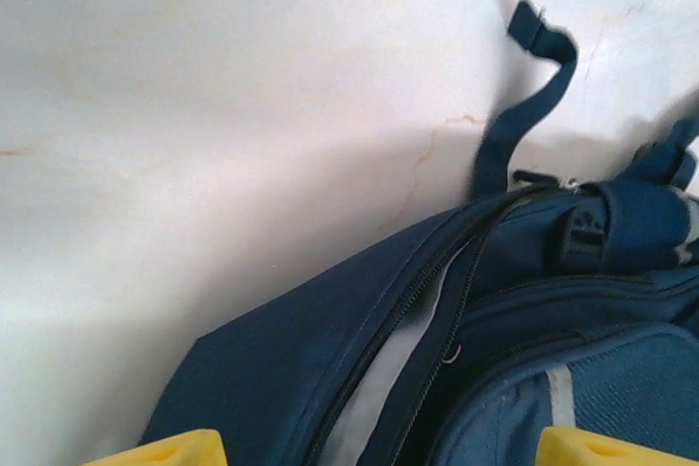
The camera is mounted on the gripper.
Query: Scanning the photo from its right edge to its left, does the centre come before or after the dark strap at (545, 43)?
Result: after
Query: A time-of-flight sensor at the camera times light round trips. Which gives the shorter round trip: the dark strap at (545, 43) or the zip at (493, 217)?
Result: the zip
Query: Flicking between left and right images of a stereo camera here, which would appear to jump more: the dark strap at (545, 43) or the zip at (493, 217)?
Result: the zip
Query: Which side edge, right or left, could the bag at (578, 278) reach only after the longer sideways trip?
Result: left
